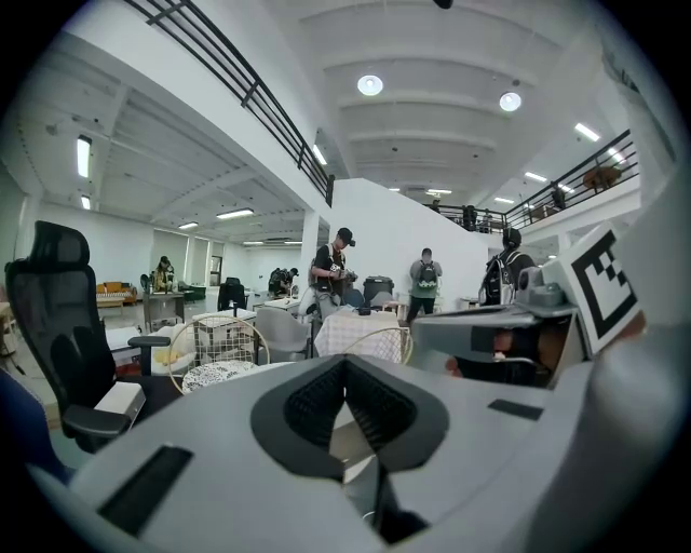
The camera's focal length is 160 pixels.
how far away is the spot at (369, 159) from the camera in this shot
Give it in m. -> 5.899
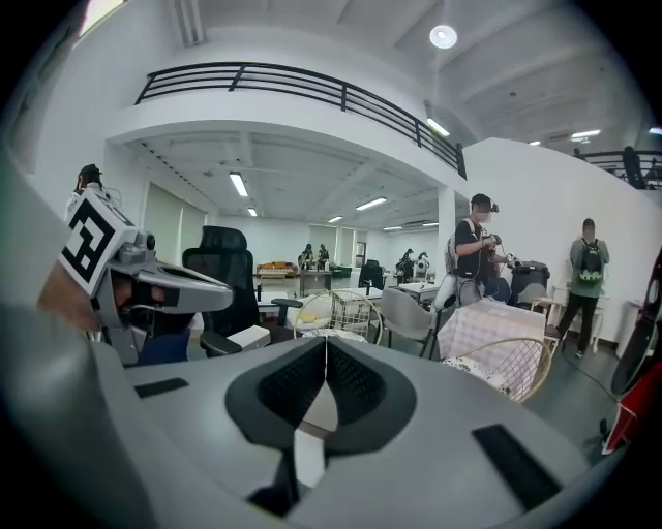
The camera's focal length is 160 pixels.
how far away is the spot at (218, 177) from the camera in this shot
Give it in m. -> 2.817
